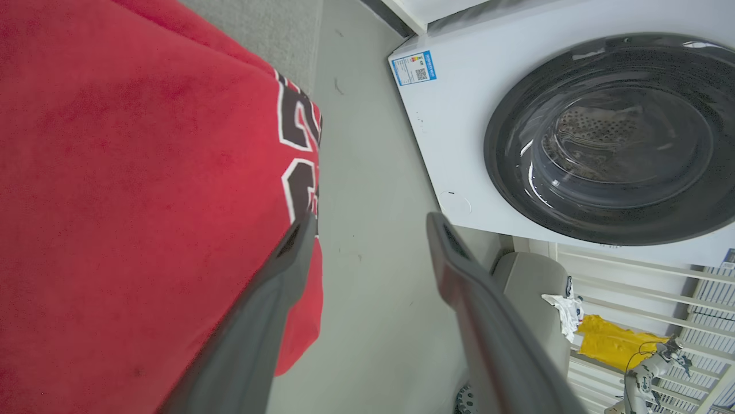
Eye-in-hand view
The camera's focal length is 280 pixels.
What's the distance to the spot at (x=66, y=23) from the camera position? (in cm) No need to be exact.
7 cm
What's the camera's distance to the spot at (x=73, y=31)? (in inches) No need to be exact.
3 in
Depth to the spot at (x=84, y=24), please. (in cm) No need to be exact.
8 cm
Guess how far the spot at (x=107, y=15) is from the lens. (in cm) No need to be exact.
8 cm
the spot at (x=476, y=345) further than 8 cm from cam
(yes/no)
no
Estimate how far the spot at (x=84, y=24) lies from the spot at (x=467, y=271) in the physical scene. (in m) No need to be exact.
0.13 m
